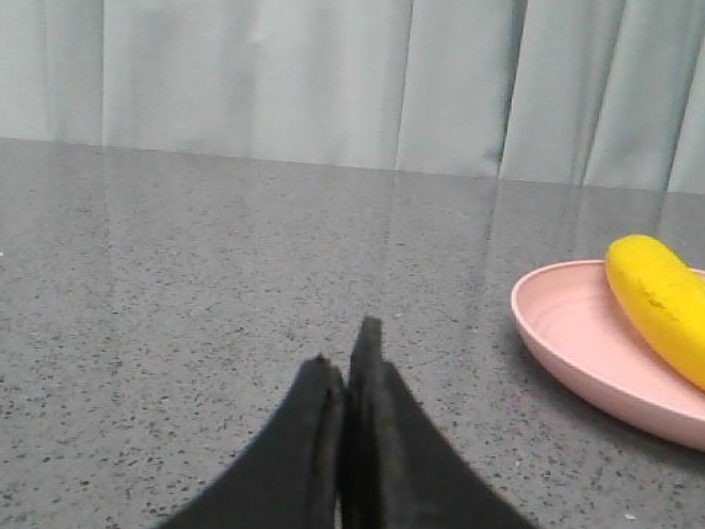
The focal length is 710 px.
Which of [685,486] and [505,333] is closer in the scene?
[685,486]

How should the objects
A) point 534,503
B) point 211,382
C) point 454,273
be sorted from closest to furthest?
point 534,503 → point 211,382 → point 454,273

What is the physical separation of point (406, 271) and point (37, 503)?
29.0 cm

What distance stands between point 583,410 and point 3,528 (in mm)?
238

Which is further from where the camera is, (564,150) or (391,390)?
(564,150)

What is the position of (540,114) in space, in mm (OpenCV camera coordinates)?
(201, -161, 760)

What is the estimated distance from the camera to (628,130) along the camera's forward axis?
778 millimetres

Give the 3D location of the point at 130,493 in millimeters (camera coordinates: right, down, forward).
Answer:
(-78, 80, 254)

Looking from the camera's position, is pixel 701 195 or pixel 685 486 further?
pixel 701 195

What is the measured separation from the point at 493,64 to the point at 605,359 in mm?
456

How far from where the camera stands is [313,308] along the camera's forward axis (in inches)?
16.29

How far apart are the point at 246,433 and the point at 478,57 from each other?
0.56 metres

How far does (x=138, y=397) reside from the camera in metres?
0.31

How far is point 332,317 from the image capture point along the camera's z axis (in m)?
0.40

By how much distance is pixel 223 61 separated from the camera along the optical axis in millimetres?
739

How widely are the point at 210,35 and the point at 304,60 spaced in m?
0.10

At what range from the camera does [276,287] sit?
17.32 inches

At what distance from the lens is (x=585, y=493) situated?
273 mm

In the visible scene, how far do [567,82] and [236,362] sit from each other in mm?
547

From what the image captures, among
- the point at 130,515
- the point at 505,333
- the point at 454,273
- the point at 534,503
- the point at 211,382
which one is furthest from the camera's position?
the point at 454,273

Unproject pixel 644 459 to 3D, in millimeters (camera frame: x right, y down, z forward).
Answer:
(120, 80, 296)

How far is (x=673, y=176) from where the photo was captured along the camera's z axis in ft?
2.62

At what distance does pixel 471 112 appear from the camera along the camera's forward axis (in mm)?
761
